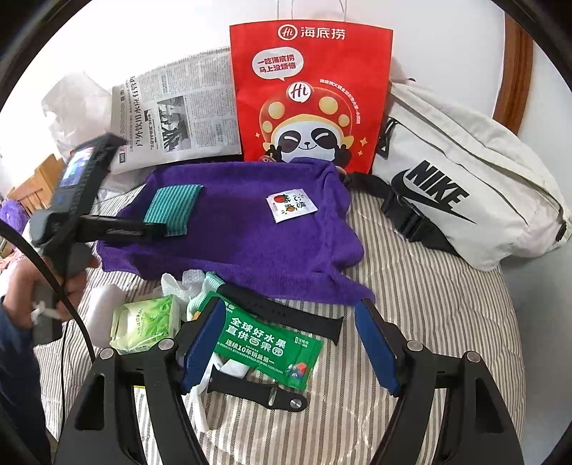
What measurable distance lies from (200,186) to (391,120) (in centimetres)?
33.6

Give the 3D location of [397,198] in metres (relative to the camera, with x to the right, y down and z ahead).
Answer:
(0.155, -0.065, 0.291)

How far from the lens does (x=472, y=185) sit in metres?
0.207

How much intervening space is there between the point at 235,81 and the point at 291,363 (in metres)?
0.381

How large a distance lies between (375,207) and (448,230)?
0.124 metres

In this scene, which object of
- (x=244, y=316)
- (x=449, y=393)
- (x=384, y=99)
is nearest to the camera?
(x=449, y=393)

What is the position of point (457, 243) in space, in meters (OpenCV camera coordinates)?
(0.243, 0.000, 0.252)

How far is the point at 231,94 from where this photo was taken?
0.281 m

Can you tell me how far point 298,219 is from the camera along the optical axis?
1.002 ft

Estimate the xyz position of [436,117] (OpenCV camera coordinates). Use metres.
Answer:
(0.205, -0.178, 0.222)

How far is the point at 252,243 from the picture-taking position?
0.283 meters

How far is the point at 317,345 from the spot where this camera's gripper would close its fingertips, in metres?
0.104

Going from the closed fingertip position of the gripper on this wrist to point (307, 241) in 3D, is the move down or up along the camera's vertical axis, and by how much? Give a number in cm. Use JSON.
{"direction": "up", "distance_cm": 3.8}

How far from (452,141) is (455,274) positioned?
0.190 m

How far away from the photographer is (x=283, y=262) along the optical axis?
0.262m

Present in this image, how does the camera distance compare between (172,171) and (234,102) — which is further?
(172,171)

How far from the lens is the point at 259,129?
12.68 inches

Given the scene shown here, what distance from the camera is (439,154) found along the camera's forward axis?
0.237 meters

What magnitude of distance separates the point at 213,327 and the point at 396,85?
356mm

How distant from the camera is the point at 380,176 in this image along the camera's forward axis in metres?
0.331

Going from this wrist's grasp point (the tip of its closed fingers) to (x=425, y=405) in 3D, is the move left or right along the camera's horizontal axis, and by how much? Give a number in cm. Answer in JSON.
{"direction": "right", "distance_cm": 3.9}

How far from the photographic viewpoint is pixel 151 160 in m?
0.339

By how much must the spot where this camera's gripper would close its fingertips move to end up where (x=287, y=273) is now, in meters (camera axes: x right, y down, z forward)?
(-0.004, -0.007, 0.089)

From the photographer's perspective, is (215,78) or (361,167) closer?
(215,78)

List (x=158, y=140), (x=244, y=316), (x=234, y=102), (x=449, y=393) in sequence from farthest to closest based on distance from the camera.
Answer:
1. (x=158, y=140)
2. (x=234, y=102)
3. (x=244, y=316)
4. (x=449, y=393)

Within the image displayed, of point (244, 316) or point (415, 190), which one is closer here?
point (244, 316)

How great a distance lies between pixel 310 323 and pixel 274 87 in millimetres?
323
